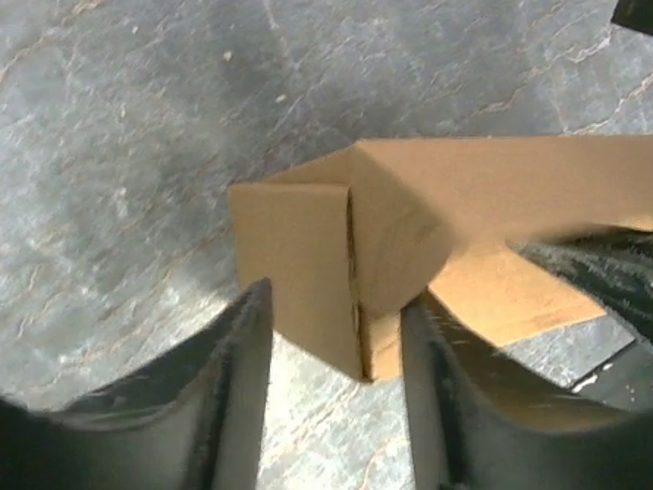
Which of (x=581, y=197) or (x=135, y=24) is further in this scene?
(x=135, y=24)

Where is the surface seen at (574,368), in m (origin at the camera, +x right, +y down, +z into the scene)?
(0.143, 0.071, 0.328)

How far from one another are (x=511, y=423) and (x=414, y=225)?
7.2 centimetres

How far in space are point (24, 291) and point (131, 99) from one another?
74 mm

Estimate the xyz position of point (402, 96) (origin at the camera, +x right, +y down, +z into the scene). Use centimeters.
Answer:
(3.4, -6.7, 25.4)

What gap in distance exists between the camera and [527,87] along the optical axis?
0.29 meters

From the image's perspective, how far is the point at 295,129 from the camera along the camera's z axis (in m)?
0.23

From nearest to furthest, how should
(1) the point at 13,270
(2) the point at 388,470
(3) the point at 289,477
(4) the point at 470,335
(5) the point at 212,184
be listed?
(4) the point at 470,335 → (1) the point at 13,270 → (5) the point at 212,184 → (3) the point at 289,477 → (2) the point at 388,470

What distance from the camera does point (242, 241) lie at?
21.5 cm

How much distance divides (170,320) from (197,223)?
0.04 meters

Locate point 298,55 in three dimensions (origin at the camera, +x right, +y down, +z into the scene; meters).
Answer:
(-0.011, -0.076, 0.228)

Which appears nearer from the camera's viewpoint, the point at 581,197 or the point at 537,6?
the point at 581,197

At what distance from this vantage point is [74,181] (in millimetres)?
196

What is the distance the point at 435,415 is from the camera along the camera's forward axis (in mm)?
93

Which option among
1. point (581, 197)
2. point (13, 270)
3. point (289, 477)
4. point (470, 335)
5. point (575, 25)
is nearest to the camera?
point (470, 335)

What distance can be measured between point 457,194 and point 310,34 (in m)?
0.13

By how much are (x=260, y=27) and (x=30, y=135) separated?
92 millimetres

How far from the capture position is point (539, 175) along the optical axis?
142mm

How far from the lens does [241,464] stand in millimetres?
101

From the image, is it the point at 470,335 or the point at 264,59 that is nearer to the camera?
the point at 470,335

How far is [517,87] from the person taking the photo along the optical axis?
28.5 cm

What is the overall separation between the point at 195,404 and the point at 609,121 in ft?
1.04

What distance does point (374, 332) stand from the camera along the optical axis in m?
0.15
